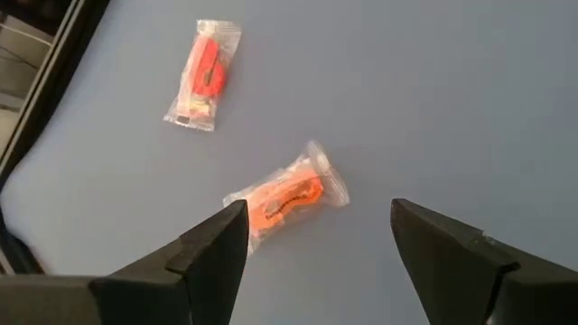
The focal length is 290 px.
By how much should the gripper move forward to bring its tips level with the orange candy seen at (284, 196)? In centimetres, please. Leave out the unit. -> 4.0
What lateral offset do the fingertips have to make up to be aligned with the orange candy seen at (284, 196)? In centimetres, please. -> left 1.4
